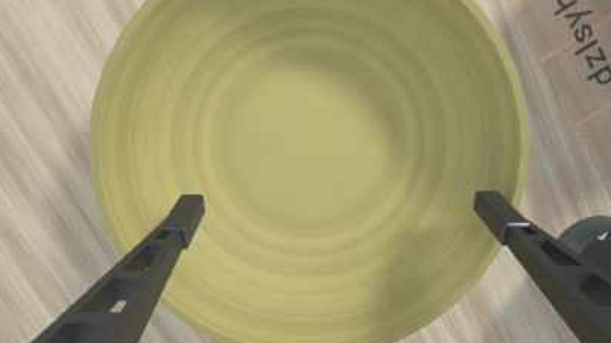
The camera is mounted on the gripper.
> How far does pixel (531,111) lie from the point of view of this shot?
16.8cm
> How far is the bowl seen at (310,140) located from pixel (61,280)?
12.9cm
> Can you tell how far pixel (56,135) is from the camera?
16.6cm
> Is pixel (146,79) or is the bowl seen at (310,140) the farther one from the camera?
The bowl seen at (310,140)
